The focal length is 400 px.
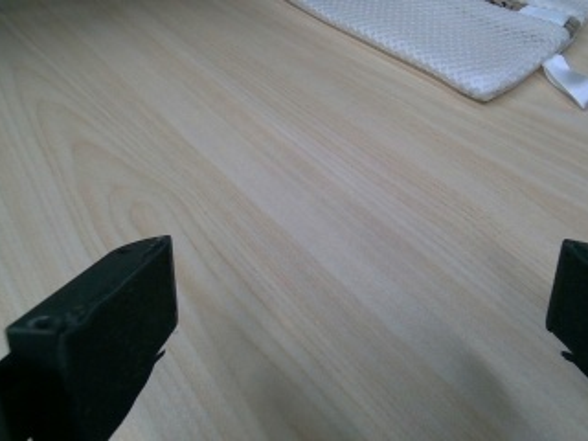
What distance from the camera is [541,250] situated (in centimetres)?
13.0

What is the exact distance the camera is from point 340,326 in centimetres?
12.3

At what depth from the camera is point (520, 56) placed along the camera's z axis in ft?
0.581

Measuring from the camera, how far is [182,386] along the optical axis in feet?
0.389

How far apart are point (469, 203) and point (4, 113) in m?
0.219

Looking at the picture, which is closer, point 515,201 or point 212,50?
point 515,201

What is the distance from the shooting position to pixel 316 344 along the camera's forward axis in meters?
0.121

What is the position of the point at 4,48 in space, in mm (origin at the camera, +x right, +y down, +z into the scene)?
(-164, -98, 238)

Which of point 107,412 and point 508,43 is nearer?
point 107,412

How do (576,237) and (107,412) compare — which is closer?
(107,412)

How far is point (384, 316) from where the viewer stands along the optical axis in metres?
0.123

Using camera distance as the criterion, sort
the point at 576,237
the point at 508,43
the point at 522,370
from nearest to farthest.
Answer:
the point at 522,370 < the point at 576,237 < the point at 508,43

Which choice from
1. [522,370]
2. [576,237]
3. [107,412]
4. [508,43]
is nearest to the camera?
[107,412]

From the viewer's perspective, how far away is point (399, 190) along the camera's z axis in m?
0.151

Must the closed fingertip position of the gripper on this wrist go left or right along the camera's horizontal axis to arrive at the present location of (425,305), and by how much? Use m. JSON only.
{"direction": "right", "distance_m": 0.025}

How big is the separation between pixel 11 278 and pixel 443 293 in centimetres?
14.9

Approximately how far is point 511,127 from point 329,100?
8.0 cm

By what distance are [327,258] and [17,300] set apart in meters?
0.107

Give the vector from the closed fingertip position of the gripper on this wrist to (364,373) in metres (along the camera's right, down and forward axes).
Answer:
(0.004, 0.038, 0.003)

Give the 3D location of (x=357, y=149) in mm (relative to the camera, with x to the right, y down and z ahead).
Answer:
(27, -29, 165)

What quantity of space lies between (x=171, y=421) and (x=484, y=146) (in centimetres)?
14.9

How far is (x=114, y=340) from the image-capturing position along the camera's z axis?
0.066 m

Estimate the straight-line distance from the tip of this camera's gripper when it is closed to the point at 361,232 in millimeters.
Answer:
32

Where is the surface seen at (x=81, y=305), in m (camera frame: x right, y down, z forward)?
(-0.031, 0.013, 0.061)

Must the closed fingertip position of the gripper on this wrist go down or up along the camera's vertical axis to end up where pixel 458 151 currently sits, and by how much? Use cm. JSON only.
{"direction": "up", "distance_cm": 3.5}

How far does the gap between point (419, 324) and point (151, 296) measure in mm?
81

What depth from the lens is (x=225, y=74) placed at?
20.4cm
